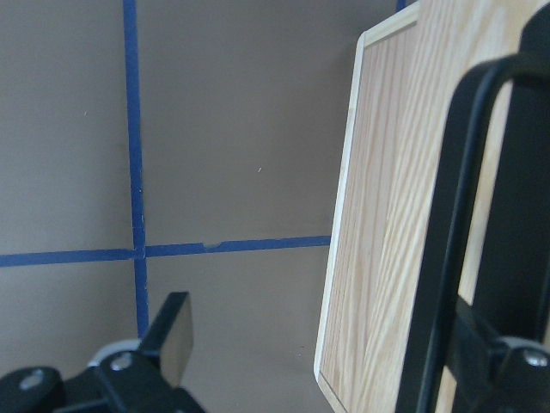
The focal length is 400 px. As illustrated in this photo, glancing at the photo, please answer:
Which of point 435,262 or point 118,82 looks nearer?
point 435,262

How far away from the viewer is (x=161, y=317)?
4.89 inches

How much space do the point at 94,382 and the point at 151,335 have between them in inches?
0.84

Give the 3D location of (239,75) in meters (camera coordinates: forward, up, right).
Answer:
(0.344, 0.111, -0.037)

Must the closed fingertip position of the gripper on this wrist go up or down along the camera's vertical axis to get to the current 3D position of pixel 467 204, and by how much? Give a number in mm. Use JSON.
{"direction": "up", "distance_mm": 39}

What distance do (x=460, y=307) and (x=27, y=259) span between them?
329 mm

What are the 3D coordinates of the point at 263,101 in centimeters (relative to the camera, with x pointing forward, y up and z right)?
(35.3, 9.1, -1.6)

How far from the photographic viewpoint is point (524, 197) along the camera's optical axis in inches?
5.43

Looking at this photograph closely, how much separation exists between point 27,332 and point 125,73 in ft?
0.753

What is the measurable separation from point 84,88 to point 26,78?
0.041 metres

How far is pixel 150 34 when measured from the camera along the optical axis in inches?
12.66

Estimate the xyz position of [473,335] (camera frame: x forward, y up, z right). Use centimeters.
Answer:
(11.4, -3.7, 5.4)

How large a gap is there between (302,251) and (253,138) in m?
0.117

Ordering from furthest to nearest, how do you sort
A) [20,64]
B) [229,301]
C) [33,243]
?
[229,301]
[33,243]
[20,64]

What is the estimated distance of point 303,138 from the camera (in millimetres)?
368

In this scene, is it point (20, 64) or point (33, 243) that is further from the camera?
point (33, 243)

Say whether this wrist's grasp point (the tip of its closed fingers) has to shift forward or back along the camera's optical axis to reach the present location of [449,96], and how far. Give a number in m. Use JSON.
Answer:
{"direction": "forward", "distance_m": 0.072}

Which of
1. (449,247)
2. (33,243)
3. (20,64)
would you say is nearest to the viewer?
(449,247)

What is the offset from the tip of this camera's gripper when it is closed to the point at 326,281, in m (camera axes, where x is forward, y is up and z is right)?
(0.236, -0.037, 0.032)

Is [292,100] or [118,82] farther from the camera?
[292,100]

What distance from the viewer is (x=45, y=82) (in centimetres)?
30.8

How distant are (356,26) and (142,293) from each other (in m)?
0.306

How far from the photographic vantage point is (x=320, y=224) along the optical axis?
1.267 ft

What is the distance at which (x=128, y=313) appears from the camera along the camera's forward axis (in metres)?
0.353

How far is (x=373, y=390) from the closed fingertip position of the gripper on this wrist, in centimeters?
17.1

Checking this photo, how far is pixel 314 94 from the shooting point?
0.363 m

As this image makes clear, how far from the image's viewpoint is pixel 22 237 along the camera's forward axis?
1.057ft
